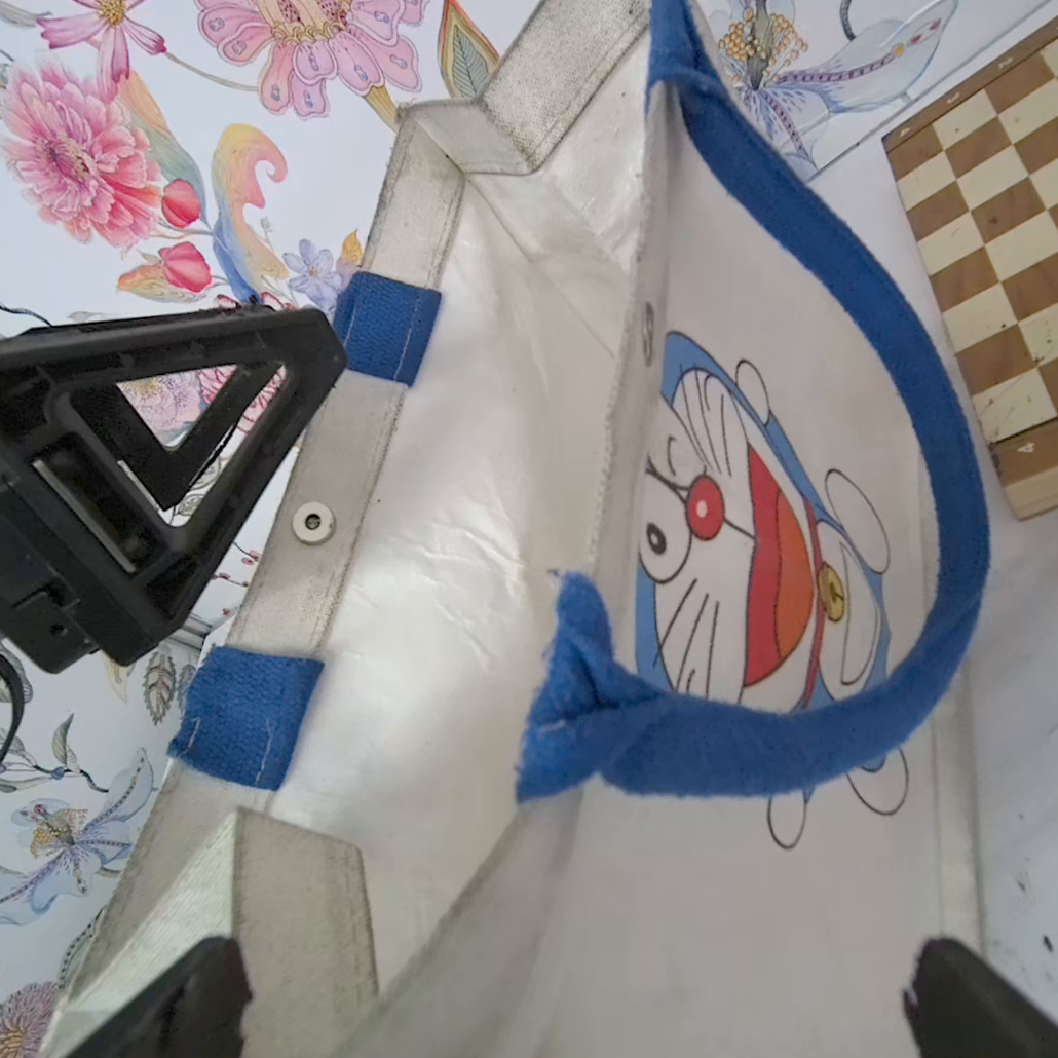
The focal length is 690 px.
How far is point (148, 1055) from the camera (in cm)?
7.6
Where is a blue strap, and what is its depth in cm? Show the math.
Position in the image: (387, 314)
Edges: (370, 375), (394, 280)
Size in pixels = √((394 - 370)² + (375 - 280)²) = 98 px
True size ≈ 3.5 cm
Distance = focal length × true size / size in pixels = 690 × 3.5 / 98 = 24.6 cm
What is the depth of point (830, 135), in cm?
49.1
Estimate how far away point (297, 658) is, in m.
0.23
